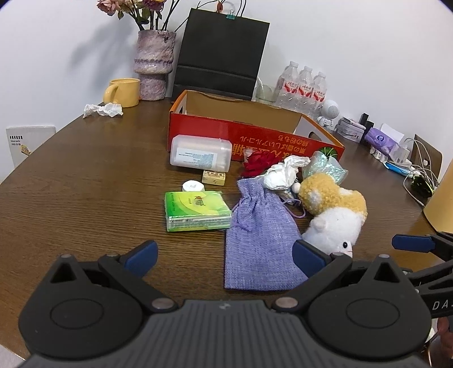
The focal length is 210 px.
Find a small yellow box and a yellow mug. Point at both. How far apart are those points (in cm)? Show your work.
Small yellow box: pixel (213, 178), depth ≈ 29.1 cm
Yellow mug: pixel (123, 91), depth ≈ 49.9 cm
Gap across the image ≈ 37.5 cm
Depth gap = 49.9 - 29.1 = 20.8 cm
Total distance = √(gap across the image² + depth gap²) = √(37.5² + 20.8²) = 42.9 cm
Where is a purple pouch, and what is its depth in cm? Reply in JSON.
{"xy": [262, 235], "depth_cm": 22.0}
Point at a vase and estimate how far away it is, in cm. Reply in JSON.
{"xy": [153, 65], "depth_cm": 54.5}
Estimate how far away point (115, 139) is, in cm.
36.0
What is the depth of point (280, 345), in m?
0.041
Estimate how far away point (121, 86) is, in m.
0.487
